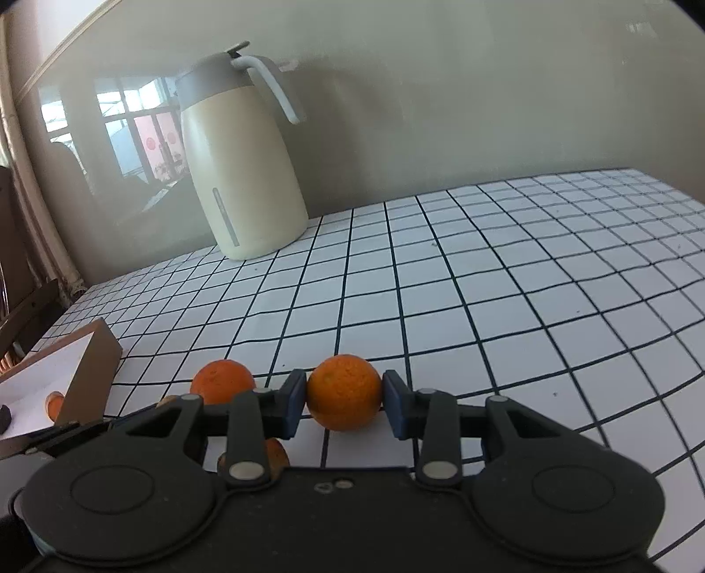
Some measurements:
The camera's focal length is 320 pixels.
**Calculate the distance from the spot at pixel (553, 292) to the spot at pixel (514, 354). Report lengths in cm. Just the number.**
7.3

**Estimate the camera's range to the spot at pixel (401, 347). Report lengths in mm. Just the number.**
213

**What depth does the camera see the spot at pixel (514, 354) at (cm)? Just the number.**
17.8

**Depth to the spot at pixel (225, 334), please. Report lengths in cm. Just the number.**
28.3

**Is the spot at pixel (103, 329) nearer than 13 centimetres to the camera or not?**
Nope

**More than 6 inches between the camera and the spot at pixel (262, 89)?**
Yep

